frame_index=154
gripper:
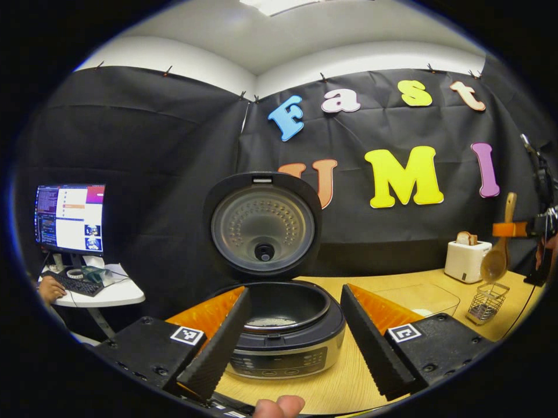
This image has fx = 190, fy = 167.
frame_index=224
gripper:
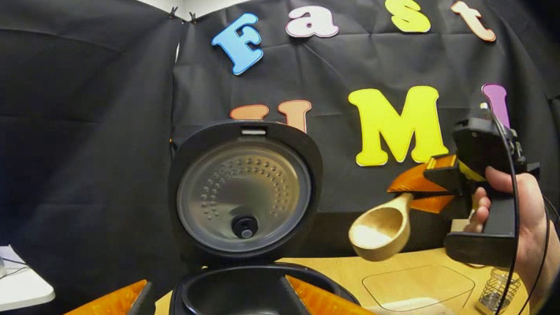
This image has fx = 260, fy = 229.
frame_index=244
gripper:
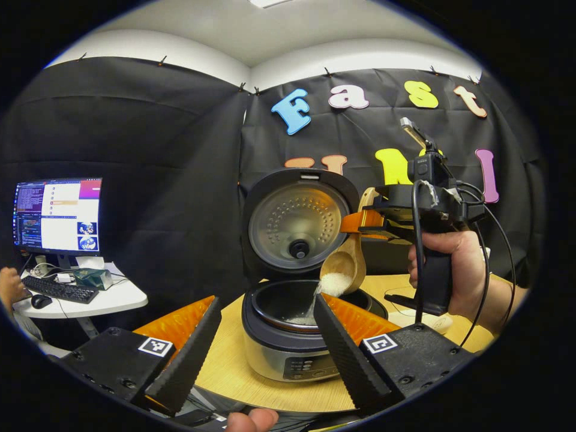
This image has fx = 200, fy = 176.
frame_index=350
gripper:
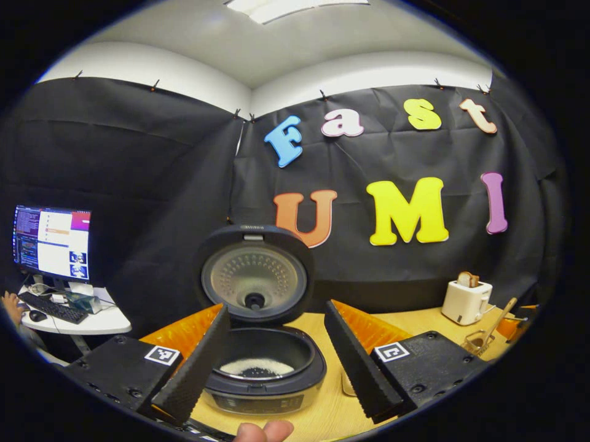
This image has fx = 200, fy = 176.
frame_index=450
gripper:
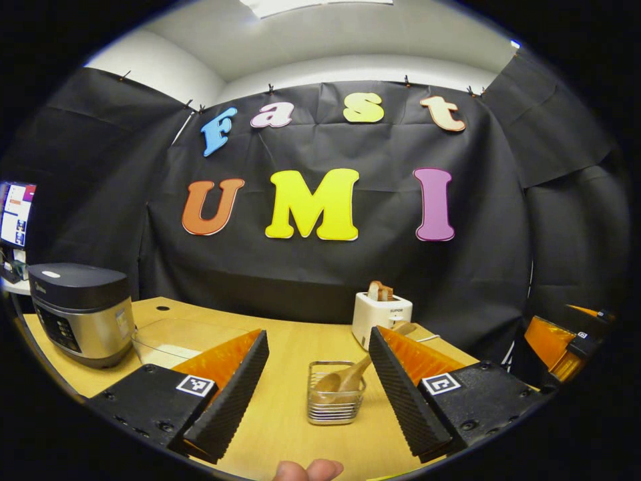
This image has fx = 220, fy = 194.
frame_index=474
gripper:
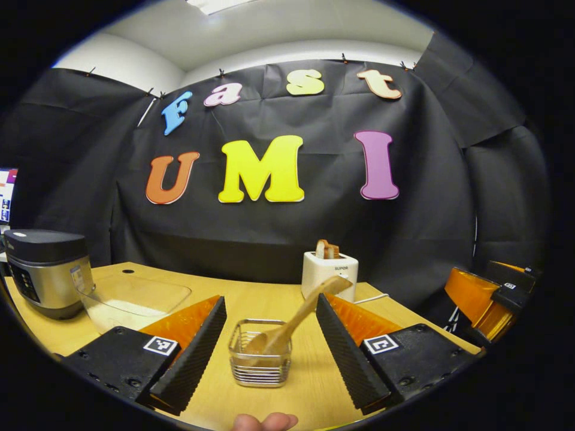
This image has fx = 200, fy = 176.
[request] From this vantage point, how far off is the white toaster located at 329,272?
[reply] 43 cm
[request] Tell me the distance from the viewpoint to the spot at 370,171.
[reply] 60 cm
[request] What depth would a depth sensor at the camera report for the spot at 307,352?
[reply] 26 cm
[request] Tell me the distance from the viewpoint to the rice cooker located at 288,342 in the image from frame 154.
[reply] 15 cm
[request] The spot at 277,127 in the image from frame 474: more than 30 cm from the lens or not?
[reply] yes
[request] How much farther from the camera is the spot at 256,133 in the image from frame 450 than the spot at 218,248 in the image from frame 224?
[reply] 50 cm
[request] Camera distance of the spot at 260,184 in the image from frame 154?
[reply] 28 cm
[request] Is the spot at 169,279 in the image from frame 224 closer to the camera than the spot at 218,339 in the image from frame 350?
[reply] no
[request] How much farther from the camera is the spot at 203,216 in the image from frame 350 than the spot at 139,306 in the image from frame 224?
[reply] 79 cm
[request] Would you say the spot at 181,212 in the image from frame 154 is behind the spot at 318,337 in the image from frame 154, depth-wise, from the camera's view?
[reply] yes
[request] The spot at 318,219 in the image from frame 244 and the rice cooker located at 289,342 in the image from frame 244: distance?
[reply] 23 cm
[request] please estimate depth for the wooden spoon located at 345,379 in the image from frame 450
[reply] 21 cm
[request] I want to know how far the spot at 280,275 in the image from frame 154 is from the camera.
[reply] 35 cm
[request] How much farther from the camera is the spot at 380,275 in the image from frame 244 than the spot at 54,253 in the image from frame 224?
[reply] 28 cm
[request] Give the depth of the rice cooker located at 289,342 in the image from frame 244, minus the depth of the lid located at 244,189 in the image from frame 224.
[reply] -15 cm
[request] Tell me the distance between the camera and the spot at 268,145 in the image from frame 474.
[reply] 68 cm
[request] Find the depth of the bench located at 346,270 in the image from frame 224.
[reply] 65 cm
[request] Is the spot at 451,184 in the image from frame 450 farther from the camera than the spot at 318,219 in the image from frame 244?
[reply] yes
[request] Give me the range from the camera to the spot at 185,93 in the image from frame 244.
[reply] 66 cm
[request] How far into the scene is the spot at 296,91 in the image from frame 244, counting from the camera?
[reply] 89 cm
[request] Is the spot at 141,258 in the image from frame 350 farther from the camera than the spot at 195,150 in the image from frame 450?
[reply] no
